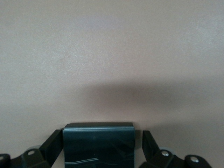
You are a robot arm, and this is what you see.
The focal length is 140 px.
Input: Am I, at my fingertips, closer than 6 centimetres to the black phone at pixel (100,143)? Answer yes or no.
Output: Yes.
